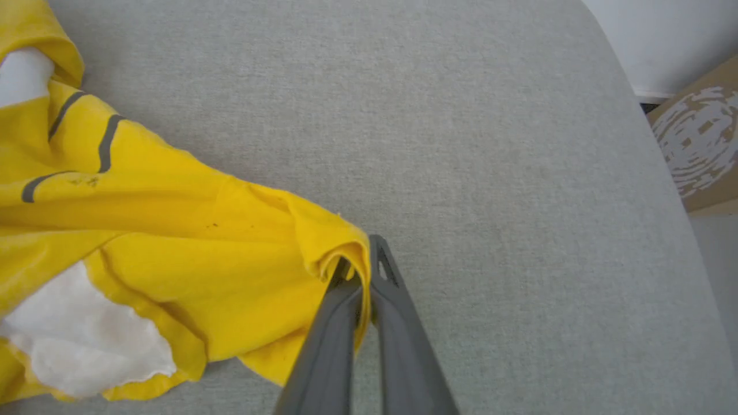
depth order the spot at (452, 142) vs the spot at (236, 232) - farther: The spot at (452, 142).
farther target (the spot at (594, 68), the spot at (666, 276)): The spot at (594, 68).
depth of the spot at (146, 385): 12.2 centimetres.
the spot at (364, 215) observed depth: 16.2 centimetres.
